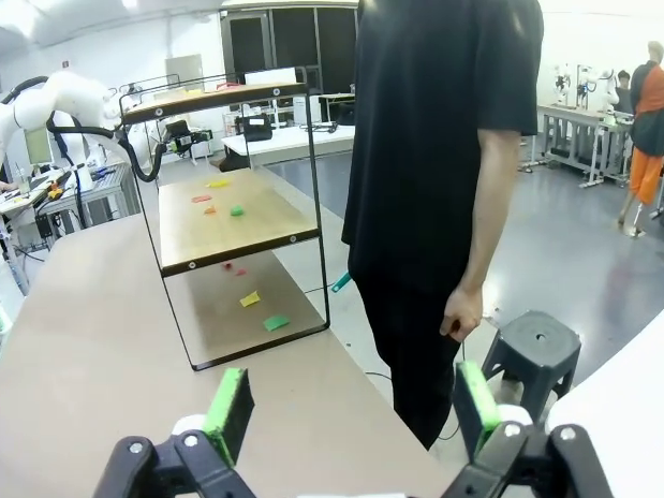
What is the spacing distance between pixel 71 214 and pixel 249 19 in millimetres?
4973

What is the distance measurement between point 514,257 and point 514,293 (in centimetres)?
44.7

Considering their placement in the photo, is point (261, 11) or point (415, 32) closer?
point (415, 32)

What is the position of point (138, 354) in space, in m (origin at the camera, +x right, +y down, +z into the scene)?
(-0.298, 0.161, 0.529)

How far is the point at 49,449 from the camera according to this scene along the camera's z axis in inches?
13.92

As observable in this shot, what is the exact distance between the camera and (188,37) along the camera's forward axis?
5.17m

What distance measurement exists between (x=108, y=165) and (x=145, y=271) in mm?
2153

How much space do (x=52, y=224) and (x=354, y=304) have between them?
2.05 metres

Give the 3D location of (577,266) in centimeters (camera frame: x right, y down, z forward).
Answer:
(161.8, 10.8, 218.7)

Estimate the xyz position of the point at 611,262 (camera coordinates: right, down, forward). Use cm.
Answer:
(193.7, 8.0, 218.0)

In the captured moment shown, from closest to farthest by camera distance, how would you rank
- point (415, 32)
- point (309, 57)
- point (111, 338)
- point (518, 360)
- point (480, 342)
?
point (415, 32) → point (111, 338) → point (518, 360) → point (480, 342) → point (309, 57)

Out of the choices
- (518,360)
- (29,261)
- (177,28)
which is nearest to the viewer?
(518,360)

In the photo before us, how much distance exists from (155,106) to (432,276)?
20.65 inches

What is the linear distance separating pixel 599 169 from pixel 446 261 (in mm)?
4035

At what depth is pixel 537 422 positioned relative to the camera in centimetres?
104.4

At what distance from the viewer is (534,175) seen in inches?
154.50

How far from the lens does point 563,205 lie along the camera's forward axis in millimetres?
3111

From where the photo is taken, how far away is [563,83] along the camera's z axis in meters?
3.87

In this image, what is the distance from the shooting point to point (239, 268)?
75.4 cm

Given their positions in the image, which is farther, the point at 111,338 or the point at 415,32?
the point at 111,338

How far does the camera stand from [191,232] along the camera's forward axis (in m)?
0.52

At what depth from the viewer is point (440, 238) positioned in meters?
0.64

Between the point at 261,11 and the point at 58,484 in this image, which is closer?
the point at 58,484
